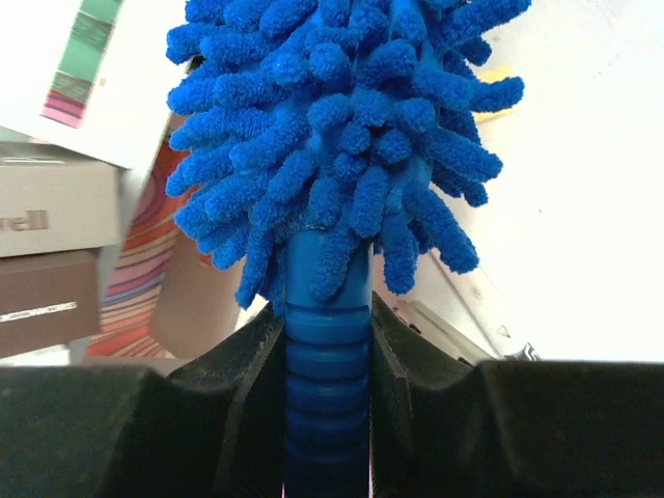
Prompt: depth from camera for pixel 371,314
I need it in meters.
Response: 0.115 meters

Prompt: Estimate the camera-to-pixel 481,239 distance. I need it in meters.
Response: 0.349 meters

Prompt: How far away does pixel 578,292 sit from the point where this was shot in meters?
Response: 0.293 meters

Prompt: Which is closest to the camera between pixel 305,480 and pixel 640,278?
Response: pixel 305,480

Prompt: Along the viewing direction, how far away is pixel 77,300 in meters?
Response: 0.200 meters

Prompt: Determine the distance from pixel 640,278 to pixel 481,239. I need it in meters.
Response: 0.115 meters

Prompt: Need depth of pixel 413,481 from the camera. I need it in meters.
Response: 0.070 meters

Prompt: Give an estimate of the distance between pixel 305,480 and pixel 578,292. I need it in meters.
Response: 0.266 meters

